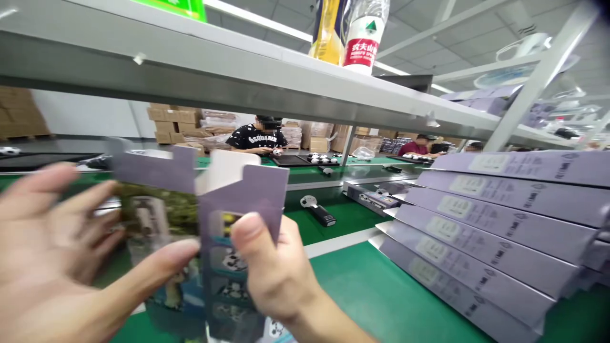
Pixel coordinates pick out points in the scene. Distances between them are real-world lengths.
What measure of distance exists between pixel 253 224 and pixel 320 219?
441mm

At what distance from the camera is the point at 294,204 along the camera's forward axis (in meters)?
0.587

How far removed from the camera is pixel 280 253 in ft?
0.347

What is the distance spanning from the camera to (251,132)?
131.1cm

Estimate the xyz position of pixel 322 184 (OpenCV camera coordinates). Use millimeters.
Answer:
(72, 111, 809)

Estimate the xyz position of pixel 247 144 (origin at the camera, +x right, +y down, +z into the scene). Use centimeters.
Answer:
(-55.9, -28.8, 134.3)

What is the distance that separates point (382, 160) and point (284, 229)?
214.8cm

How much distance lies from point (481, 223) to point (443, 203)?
0.068m

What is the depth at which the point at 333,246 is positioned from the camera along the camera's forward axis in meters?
0.384

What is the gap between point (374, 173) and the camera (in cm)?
164.3

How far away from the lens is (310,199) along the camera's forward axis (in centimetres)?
57.4

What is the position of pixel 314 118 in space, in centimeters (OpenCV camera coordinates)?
(3.7, -52.9, 116.9)

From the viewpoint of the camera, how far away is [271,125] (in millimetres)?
1243

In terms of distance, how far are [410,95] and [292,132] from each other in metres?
5.632

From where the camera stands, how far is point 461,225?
0.950ft

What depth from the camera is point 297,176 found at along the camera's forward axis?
107.4 centimetres

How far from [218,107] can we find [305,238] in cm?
118.2
